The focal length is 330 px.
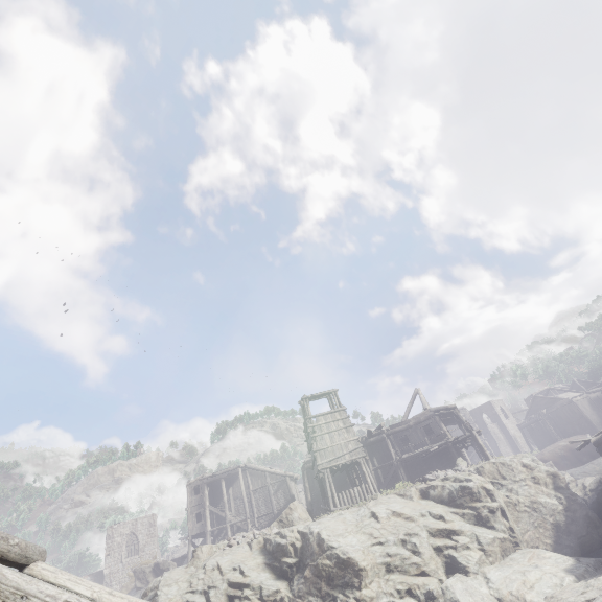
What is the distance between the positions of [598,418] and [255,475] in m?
52.2

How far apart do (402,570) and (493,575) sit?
3811mm

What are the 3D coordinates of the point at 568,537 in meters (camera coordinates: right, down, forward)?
(14.26, 12.68, 17.77)

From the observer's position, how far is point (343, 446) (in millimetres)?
25529

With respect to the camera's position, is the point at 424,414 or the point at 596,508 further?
the point at 424,414

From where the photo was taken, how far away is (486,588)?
13437 mm

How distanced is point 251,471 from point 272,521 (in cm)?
598

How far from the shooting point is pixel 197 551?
17.4 metres

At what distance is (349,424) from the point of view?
1041 inches

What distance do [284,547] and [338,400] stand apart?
518 inches

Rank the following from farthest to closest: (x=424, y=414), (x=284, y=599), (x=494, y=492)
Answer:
(x=424, y=414) → (x=494, y=492) → (x=284, y=599)

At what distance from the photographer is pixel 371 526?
16148mm

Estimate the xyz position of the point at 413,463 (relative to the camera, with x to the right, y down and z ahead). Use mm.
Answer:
(10308, 14944, 30663)

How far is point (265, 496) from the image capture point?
41.2m

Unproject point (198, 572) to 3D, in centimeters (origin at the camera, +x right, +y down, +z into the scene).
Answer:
(-483, 1287, 1633)

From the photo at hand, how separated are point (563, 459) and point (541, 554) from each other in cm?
2964

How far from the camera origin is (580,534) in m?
17.9

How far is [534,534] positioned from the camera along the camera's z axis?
58.8 feet

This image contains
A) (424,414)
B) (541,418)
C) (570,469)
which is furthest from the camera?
(541,418)

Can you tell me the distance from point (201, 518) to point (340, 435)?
27817mm

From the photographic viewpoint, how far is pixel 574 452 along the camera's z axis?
3817 cm

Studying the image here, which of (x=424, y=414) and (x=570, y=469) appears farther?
(x=570, y=469)

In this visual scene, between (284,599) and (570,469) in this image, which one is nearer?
(284,599)
